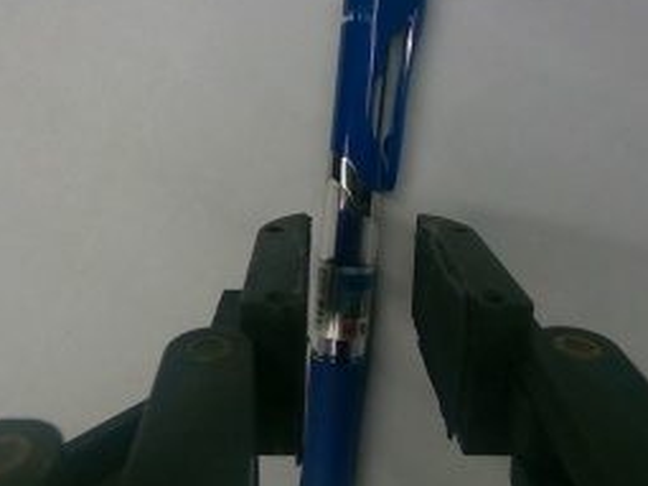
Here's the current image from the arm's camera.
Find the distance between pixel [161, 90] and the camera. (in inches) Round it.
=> It's roughly 5in from the lens.
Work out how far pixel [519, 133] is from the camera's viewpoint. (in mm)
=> It's 110mm away.
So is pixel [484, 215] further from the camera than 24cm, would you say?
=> no
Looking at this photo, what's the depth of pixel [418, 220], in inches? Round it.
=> Roughly 4in from the viewpoint.
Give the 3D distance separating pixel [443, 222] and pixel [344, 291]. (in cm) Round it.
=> ~3cm
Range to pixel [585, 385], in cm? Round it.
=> 6cm or so.
